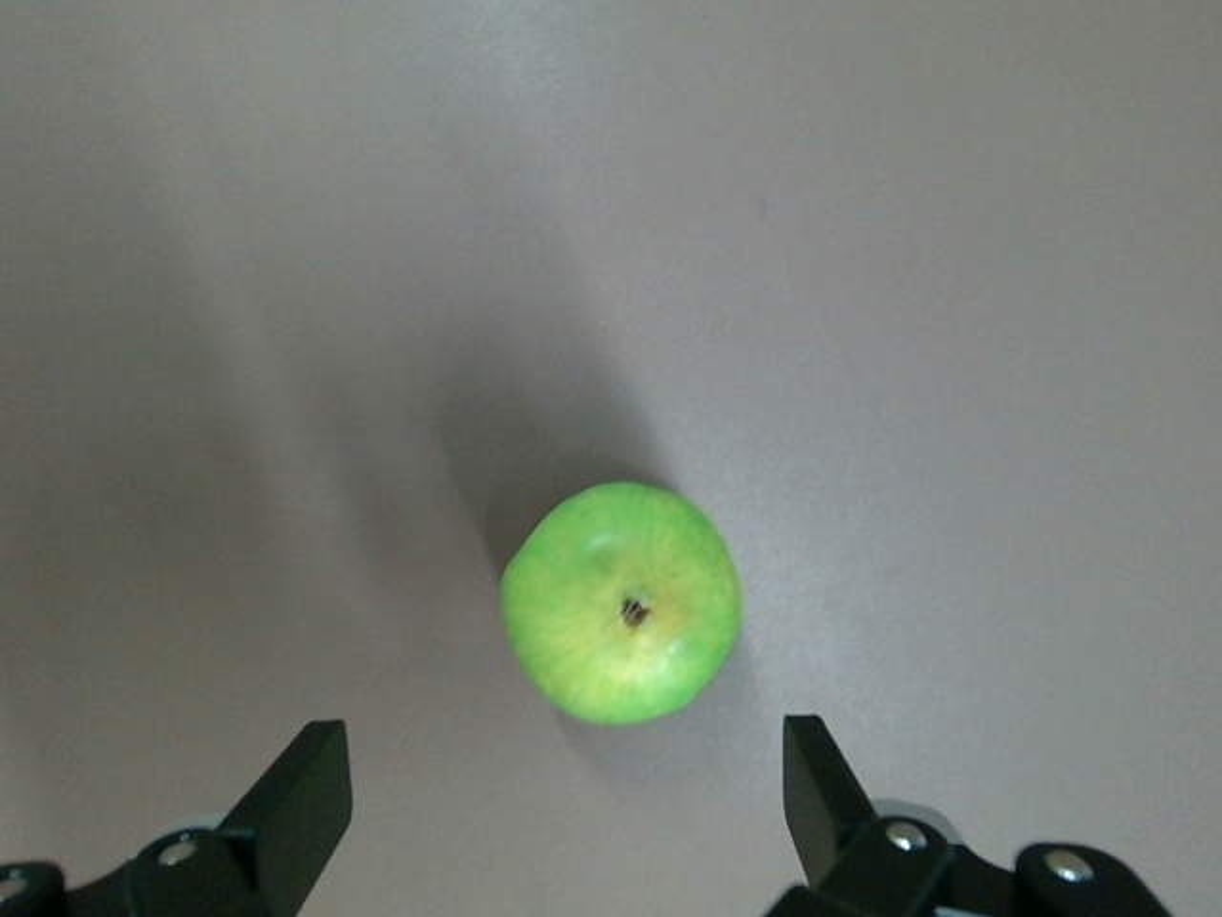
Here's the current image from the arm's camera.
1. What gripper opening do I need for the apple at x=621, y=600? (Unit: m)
0.073 metres
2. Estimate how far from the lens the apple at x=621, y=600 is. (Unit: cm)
21.6 centimetres
